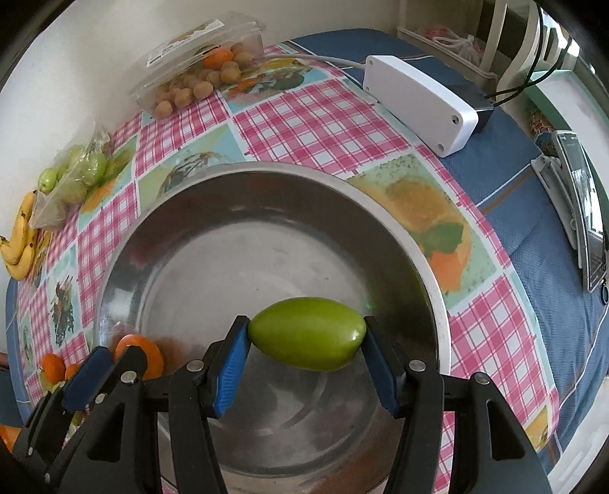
- Which object lies further away from the lens, the white box at (418, 103) or the green mango at (306, 333)?
- The white box.
- Between the orange at (154, 362) and the spot at (212, 106), which is further from where the shot was taken?
- The spot at (212, 106).
- Report the depth difference of the spot at (356, 436) with respect to the spot at (219, 402).
- Approximately 1.7 inches.
- At what distance from the camera does the spot at (306, 302) appear?
- Approximately 4.1 inches.
- need distance the white box at (418, 103) to the spot at (306, 302)
- Approximately 6.9 inches.
- Please determine how far apart the orange at (154, 362) and the green mango at (306, 333) are.
- Approximately 4.1 inches.
- Find the distance between the spot at (380, 171) and the camera.
- Approximately 6.2 inches.
- Where along the depth axis is the spot at (299, 70), counting from the camera?
- Approximately 8.3 inches.
